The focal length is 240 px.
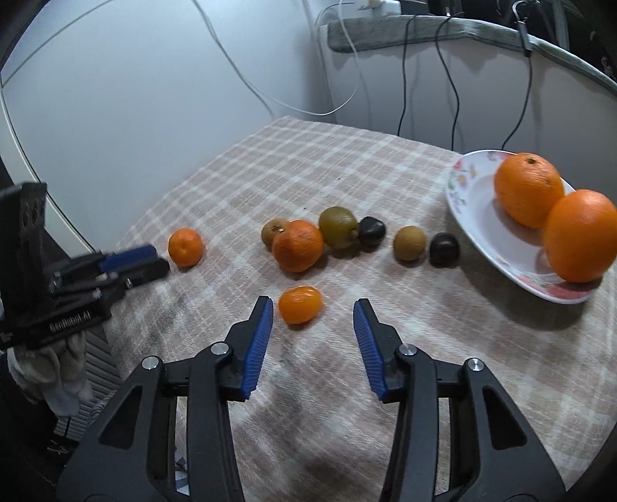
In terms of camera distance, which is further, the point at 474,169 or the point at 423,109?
the point at 423,109

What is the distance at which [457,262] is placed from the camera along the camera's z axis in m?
0.157

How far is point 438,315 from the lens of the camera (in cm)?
13.6

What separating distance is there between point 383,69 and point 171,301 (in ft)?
1.762

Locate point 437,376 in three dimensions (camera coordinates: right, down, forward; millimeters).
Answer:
(43, 45, 64)

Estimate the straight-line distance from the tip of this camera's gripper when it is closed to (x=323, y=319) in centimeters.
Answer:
2.9

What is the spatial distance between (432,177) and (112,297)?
0.999 feet

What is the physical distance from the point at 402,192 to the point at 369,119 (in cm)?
38.2

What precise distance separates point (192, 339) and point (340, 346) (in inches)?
4.51

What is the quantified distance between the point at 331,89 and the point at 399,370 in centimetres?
61.4

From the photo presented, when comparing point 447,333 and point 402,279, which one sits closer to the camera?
point 447,333

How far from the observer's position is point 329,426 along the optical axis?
10.5cm

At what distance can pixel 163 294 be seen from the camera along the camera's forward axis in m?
0.197

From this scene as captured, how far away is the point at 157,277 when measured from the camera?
0.520ft

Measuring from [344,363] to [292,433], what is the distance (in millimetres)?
55

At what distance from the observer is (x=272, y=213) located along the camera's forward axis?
24.0 cm

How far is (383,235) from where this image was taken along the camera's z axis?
0.177 m

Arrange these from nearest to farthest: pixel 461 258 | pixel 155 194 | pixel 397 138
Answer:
pixel 461 258 → pixel 397 138 → pixel 155 194

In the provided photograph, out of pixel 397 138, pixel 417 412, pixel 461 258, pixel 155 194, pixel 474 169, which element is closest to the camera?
pixel 417 412

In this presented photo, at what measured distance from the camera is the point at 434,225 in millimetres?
185

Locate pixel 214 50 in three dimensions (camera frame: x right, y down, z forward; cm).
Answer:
(-16.9, -34.0, 28.9)

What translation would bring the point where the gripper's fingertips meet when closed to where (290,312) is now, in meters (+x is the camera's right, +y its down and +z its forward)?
(-0.014, 0.006, 0.015)

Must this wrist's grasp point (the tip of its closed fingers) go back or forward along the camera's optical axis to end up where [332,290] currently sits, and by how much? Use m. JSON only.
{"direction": "forward", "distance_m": 0.038}

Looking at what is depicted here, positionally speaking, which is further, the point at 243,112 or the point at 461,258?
the point at 243,112

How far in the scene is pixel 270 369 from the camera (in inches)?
5.37

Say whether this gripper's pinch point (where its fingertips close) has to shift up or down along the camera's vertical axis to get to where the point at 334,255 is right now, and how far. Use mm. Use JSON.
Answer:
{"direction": "up", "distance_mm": 28}

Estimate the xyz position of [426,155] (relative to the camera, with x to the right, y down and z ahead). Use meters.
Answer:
(0.143, -0.110, 0.254)
